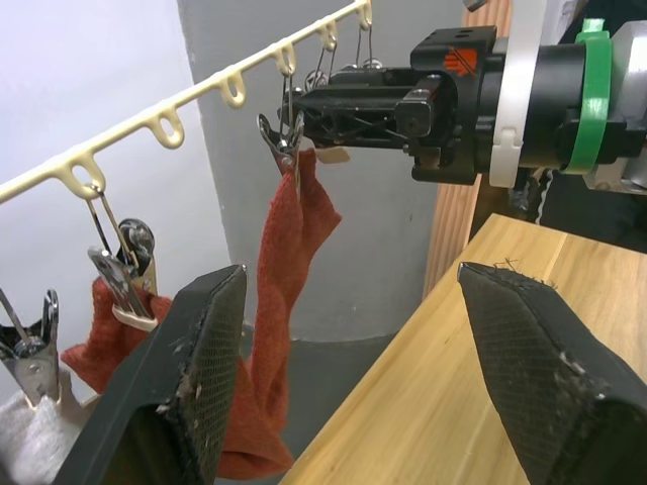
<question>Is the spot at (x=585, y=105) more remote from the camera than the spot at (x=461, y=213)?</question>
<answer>Nope</answer>
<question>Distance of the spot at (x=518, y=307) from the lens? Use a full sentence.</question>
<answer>The range from the camera to the spot at (x=518, y=307) is 74 millimetres.</answer>
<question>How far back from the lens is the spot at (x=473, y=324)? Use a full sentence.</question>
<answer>The z-distance from the camera to the spot at (x=473, y=324) is 98 millimetres.</answer>
